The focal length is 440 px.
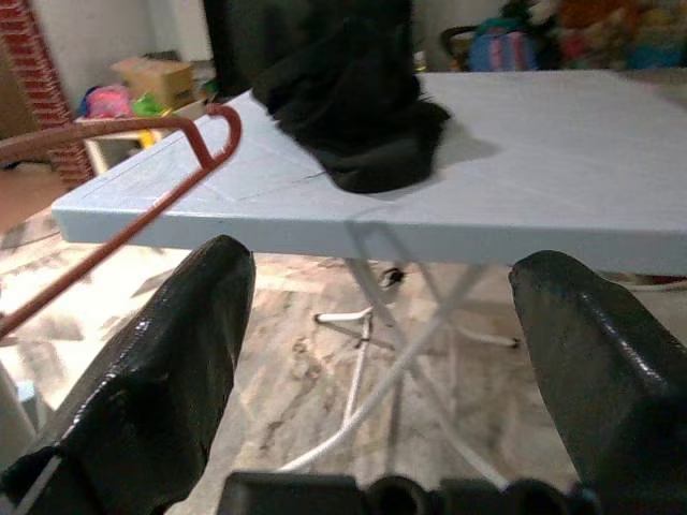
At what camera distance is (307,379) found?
1122 mm

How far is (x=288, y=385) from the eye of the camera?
1108 millimetres

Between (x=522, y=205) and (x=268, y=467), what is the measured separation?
80.2 centimetres

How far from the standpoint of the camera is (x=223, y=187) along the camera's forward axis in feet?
1.500

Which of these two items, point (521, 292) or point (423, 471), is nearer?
point (521, 292)

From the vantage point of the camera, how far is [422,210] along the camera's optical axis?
15.35 inches

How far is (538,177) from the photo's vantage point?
445 mm

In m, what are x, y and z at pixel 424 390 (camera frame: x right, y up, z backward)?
(0.142, -0.240, -0.757)

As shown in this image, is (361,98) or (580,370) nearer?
(580,370)

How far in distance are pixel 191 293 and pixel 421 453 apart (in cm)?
98.0

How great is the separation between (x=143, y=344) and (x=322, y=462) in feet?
3.171

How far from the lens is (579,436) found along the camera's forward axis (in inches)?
2.96

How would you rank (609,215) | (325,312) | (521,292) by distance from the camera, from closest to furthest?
(521,292)
(609,215)
(325,312)

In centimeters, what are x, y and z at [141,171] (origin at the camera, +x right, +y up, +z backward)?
(-23.8, 9.6, -51.0)

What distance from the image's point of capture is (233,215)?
1.310ft

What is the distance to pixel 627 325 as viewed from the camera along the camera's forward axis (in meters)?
0.069

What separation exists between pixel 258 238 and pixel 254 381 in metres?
0.818

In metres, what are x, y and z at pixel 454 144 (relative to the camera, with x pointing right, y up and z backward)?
(0.140, 0.136, -0.543)

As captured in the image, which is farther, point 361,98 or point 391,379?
point 391,379

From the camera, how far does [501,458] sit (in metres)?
0.912

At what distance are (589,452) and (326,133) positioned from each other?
0.460m

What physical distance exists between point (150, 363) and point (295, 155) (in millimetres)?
488

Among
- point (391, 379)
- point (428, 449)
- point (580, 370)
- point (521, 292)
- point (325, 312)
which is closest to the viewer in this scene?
point (580, 370)
